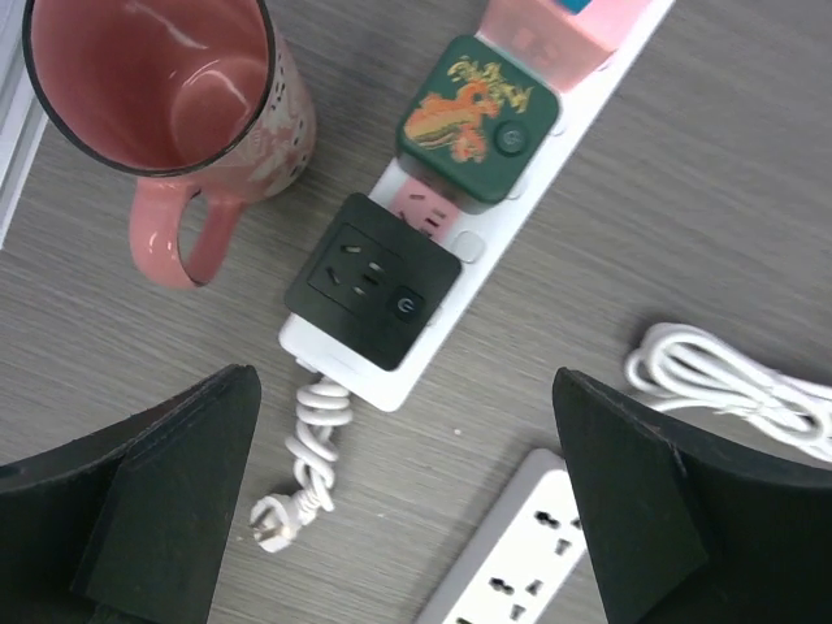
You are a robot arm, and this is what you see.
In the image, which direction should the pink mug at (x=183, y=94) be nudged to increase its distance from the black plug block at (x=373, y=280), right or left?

left

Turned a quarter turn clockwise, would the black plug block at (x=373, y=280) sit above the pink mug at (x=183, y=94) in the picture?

no

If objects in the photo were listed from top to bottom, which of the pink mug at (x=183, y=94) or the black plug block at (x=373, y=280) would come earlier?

the pink mug

